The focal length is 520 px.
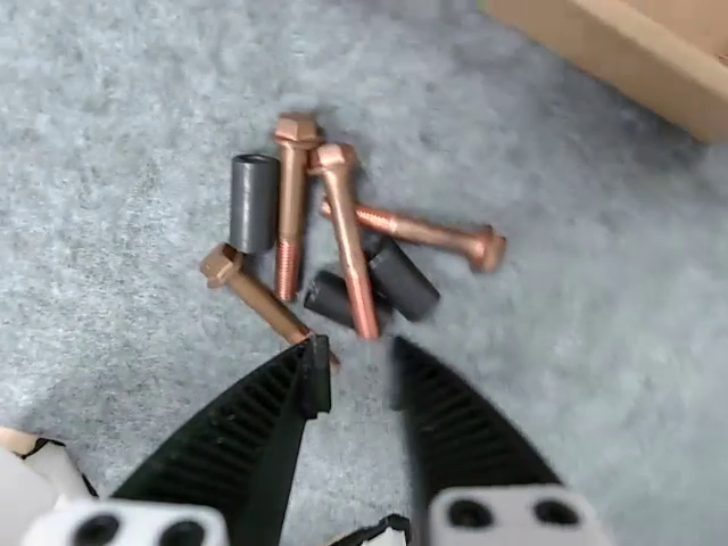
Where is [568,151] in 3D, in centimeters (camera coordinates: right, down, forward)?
(8.6, -4.5, 20.4)

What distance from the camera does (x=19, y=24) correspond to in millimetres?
171

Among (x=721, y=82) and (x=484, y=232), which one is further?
(x=484, y=232)

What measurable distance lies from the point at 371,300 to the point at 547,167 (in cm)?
8.8

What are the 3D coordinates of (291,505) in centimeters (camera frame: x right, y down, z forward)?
(-3.0, 12.3, 26.6)

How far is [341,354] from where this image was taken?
23.3cm

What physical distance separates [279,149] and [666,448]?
0.248 metres

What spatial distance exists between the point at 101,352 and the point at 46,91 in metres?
0.107

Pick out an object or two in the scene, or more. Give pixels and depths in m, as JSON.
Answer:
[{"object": "bolts", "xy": [349, 239], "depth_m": 0.194}, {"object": "loose sleeves", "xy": [253, 204], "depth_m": 0.187}]

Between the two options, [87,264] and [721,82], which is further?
[87,264]

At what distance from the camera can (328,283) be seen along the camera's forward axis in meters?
0.205

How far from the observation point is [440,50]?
0.186 meters

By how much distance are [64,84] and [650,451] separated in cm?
31.3

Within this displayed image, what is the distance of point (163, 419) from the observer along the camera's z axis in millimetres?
238

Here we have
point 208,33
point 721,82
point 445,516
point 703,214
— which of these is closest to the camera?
point 445,516

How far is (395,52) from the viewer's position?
0.185 meters

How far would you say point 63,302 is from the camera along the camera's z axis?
0.214 meters

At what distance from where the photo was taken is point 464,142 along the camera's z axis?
0.200 metres
